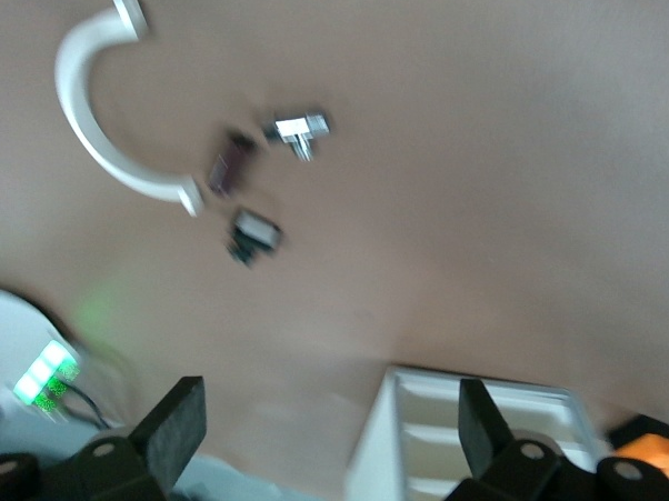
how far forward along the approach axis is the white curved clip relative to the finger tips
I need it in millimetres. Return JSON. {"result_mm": 201}
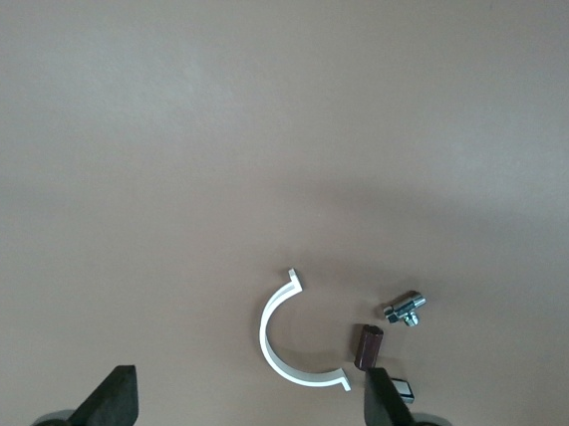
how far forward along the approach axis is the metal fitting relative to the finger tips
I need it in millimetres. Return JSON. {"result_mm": 370}
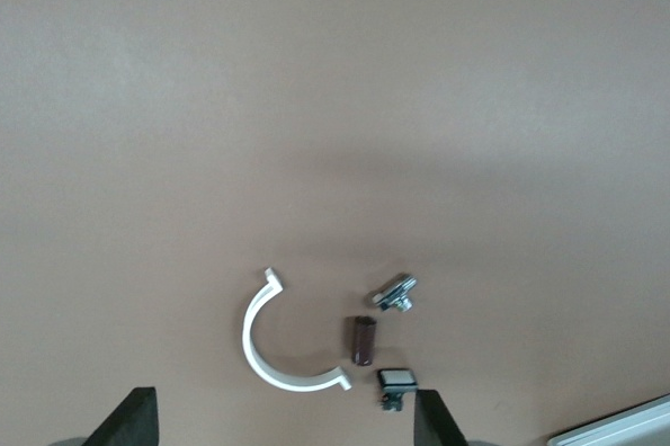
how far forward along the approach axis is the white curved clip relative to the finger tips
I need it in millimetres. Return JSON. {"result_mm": 416}
